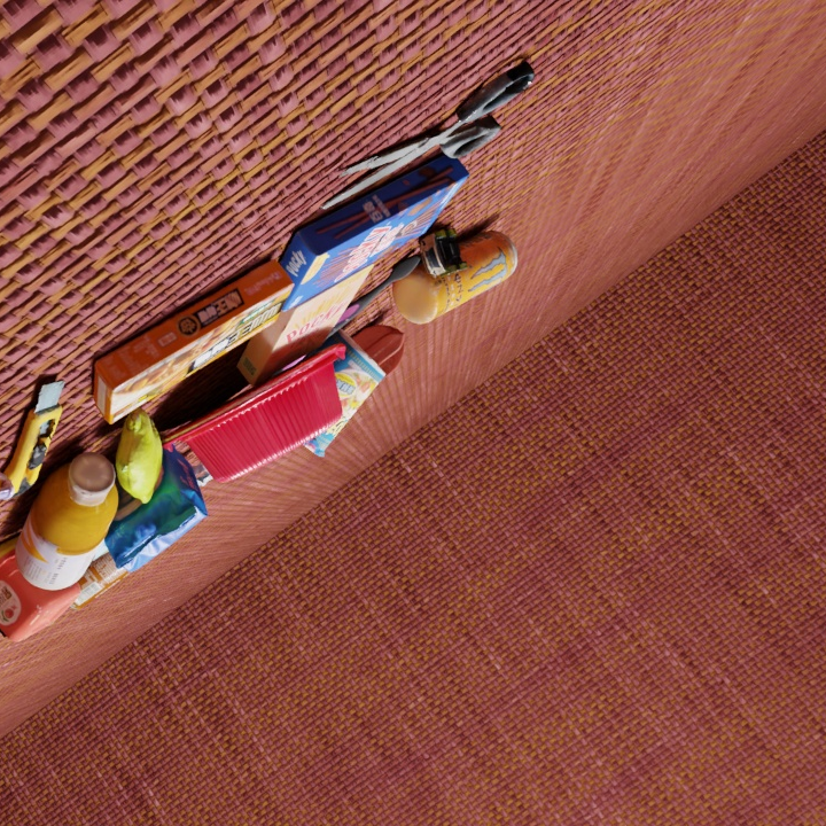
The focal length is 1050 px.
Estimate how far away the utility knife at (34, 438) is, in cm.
74.6
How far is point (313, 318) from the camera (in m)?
0.887
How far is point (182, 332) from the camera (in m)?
0.740
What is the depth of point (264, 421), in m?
0.936
